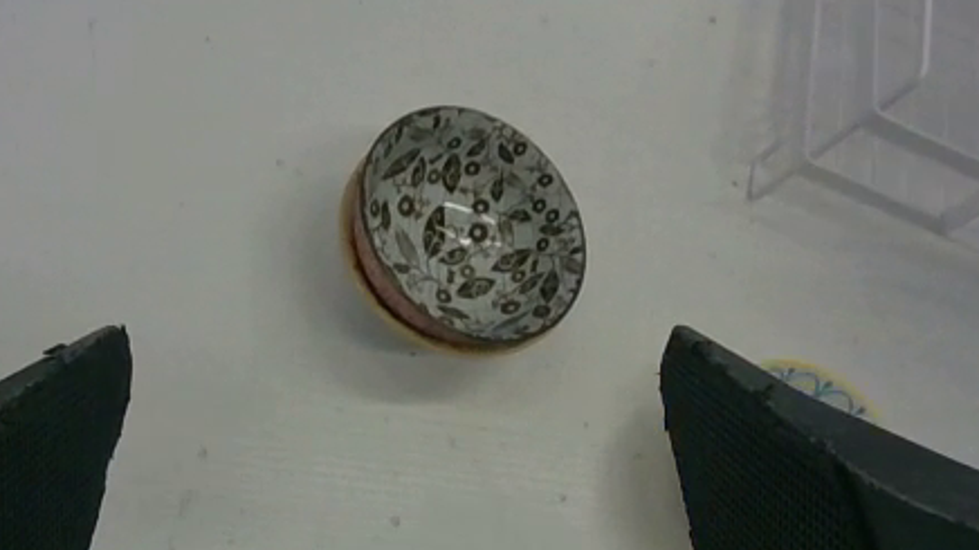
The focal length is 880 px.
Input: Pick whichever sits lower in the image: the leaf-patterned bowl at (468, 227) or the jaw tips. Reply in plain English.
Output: The jaw tips are lower in the image.
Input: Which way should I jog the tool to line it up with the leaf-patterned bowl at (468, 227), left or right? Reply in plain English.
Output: In this image, the leaf-patterned bowl at (468, 227) sits on the gripper's right.
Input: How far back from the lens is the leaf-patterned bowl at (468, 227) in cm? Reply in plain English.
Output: Along the camera's viewing axis, the leaf-patterned bowl at (468, 227) is 45 cm out.
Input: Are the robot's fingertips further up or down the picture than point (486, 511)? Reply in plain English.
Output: In the picture, the robot's fingertips appear further up.
